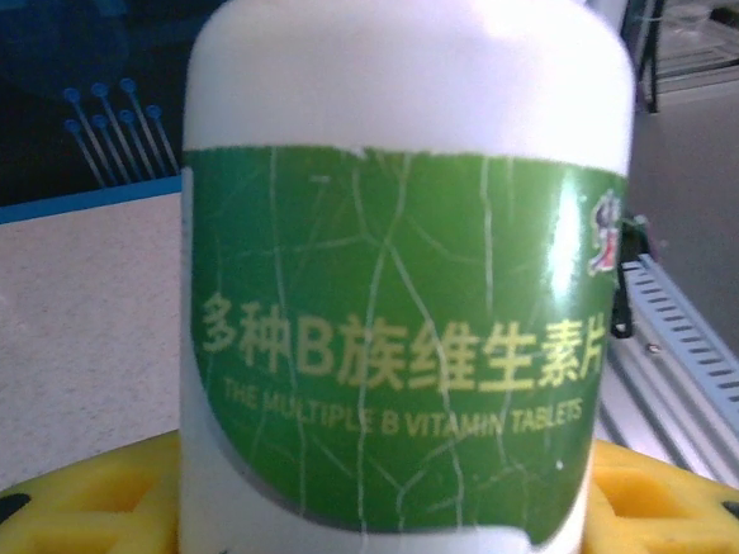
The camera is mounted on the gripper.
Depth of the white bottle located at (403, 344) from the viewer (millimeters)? 46mm, roughly.
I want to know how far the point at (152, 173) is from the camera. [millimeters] The point at (152, 173) sits about 699mm away.
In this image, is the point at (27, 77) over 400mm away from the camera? yes
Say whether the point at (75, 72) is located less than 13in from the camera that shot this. no
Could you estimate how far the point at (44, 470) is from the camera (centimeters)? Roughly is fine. It's roughly 37cm from the lens.
